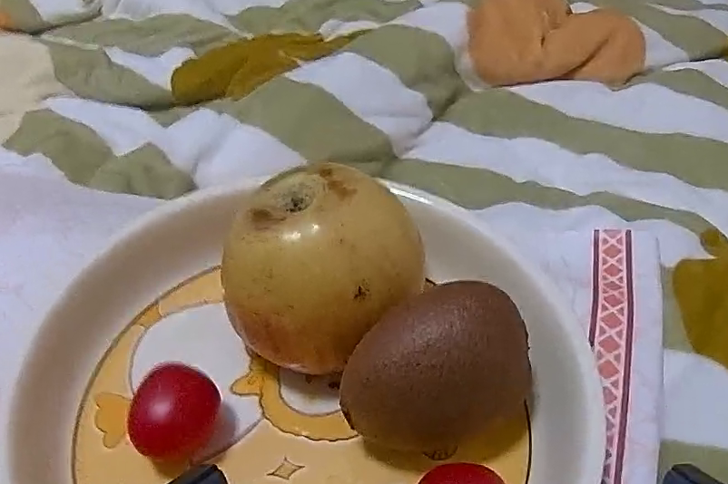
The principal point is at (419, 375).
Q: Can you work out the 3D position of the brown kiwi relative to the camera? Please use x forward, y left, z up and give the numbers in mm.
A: (202, -1, -17)
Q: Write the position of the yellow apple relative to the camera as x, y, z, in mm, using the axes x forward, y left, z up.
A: (207, 36, 19)
